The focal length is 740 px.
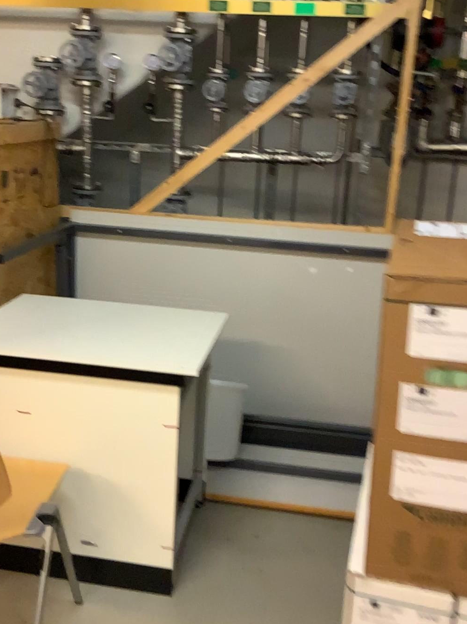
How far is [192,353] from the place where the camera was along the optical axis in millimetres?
2287

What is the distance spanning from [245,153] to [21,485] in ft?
7.56

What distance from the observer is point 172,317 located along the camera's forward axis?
8.76ft

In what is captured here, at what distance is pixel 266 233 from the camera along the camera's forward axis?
10.6 feet

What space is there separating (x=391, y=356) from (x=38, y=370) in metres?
1.22

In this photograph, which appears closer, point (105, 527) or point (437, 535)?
point (437, 535)

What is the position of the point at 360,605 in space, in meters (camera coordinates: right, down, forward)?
(0.26, 0.60, 1.56)

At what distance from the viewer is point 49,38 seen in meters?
3.86

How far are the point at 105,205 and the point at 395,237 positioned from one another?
2290mm

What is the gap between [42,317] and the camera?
251 centimetres

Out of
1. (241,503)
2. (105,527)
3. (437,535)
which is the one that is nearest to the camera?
(437,535)

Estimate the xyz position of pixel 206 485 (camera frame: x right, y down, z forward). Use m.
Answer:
(-0.11, 0.68, 2.94)

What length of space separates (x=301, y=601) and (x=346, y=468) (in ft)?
2.67

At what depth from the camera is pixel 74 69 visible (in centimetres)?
371

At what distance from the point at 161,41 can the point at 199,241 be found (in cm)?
121

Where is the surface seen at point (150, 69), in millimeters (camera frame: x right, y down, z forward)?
(-410, -1201, 3636)

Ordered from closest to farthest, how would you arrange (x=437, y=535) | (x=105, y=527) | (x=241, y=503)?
(x=437, y=535) → (x=105, y=527) → (x=241, y=503)

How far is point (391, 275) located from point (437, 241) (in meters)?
0.26

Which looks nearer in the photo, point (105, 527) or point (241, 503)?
point (105, 527)

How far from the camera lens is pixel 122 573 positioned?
7.60ft

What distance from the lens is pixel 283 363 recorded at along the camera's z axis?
3.37 m

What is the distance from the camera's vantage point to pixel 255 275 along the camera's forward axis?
3.27 meters
